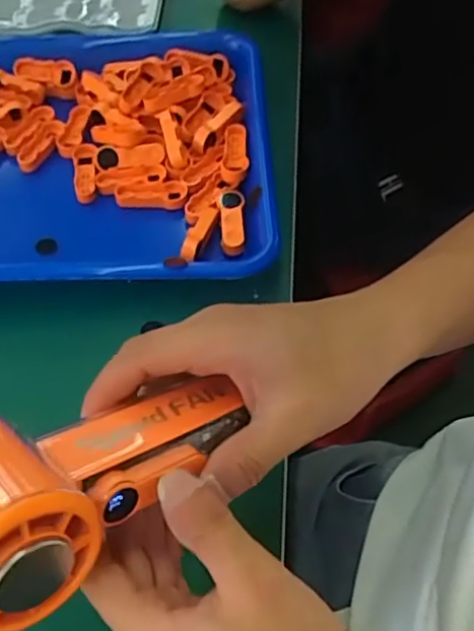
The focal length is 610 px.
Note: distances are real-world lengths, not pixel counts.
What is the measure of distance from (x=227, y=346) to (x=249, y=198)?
21.3 centimetres

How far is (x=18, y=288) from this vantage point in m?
0.379

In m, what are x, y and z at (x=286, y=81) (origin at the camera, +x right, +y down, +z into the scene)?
(0.040, -0.205, 0.604)

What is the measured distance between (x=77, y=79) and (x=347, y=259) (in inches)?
27.80

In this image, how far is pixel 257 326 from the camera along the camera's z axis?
251mm

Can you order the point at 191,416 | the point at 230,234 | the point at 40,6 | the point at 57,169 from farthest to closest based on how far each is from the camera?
1. the point at 40,6
2. the point at 57,169
3. the point at 230,234
4. the point at 191,416

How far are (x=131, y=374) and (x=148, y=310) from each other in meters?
0.150

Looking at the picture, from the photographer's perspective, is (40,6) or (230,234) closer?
(230,234)

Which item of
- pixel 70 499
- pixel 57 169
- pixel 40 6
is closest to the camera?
pixel 70 499

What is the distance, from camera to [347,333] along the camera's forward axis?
0.259m

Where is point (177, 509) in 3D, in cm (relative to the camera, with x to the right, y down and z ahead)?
(-2.1, 7.0, 20.9)

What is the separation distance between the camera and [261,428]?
236 mm

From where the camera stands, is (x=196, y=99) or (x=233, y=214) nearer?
(x=233, y=214)

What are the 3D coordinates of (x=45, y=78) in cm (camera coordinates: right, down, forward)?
(-15.3, -18.2, 50.0)

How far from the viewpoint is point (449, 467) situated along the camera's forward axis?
0.381m

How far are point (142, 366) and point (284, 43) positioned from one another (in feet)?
1.507

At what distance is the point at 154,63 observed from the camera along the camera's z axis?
0.504 metres

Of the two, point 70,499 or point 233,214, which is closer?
point 70,499

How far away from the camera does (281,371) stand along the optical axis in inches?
9.54

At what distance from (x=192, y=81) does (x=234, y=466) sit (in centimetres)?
35.2

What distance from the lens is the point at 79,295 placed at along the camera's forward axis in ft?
1.251

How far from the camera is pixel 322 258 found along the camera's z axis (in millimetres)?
1117

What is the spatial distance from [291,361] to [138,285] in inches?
6.45
